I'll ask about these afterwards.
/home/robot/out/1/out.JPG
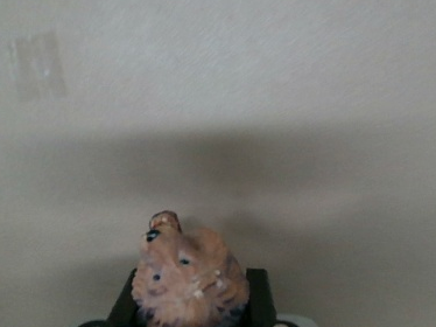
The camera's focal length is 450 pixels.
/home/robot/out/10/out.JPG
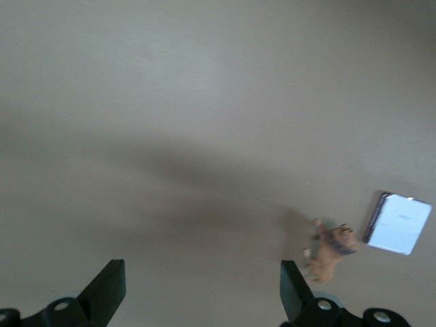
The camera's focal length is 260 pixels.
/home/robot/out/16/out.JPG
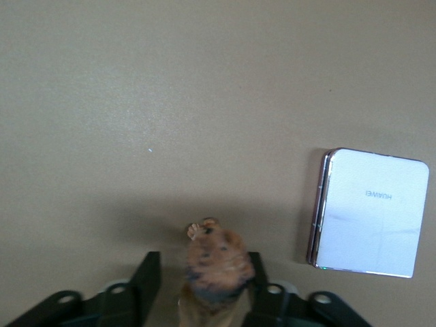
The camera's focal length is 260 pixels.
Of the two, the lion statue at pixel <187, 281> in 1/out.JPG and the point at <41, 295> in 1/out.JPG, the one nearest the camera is the lion statue at pixel <187, 281> in 1/out.JPG.
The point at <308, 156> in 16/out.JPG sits 0.19 metres from the camera.
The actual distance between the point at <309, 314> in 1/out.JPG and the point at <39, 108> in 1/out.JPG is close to 0.16 metres.
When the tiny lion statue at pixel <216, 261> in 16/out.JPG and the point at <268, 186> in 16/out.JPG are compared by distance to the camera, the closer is the tiny lion statue at pixel <216, 261> in 16/out.JPG.
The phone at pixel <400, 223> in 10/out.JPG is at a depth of 0.39 metres.
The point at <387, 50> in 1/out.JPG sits 0.20 metres from the camera.
